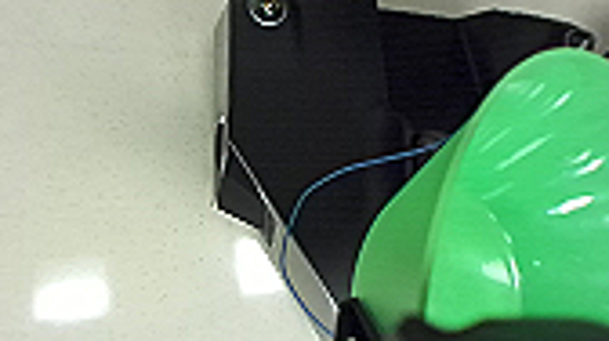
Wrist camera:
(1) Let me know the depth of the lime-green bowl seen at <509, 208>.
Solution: I'd say 18.7cm.
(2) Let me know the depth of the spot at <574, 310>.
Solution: I'd say 17.1cm.
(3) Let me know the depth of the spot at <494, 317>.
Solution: I'd say 17.9cm.
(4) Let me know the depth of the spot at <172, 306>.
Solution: I'd say 69.0cm.
